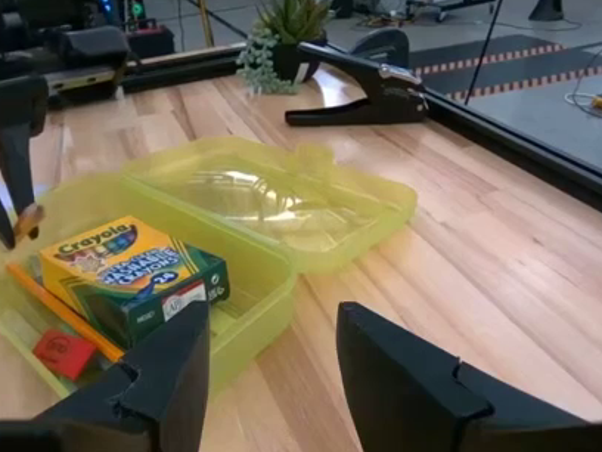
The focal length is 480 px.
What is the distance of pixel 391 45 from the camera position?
2.152 ft

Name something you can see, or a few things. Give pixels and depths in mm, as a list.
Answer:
- black clip (393, 105): 503 mm
- open translucent yellow case (258, 318): 247 mm
- red eraser (64, 355): 242 mm

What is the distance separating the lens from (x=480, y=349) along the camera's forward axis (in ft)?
0.873

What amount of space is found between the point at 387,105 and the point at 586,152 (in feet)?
6.232

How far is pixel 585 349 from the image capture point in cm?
26.6

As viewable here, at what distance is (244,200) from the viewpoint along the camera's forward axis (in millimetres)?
401

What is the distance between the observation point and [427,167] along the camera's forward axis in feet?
1.444

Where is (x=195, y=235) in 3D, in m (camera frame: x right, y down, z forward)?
(-0.073, 0.007, 0.321)

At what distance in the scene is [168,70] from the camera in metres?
0.671

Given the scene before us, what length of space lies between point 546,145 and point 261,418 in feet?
1.095

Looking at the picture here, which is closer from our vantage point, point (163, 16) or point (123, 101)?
point (123, 101)

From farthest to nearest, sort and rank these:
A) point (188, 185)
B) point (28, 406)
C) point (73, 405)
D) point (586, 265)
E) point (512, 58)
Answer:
point (512, 58)
point (188, 185)
point (586, 265)
point (28, 406)
point (73, 405)

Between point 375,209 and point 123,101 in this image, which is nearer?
point 375,209

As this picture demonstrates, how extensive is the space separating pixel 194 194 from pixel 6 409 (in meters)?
0.226

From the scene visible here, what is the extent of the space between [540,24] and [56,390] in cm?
436.3

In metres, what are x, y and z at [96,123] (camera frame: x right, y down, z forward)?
(-0.251, -0.127, 0.560)

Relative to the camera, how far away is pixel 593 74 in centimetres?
287.9

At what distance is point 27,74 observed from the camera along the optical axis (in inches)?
9.24
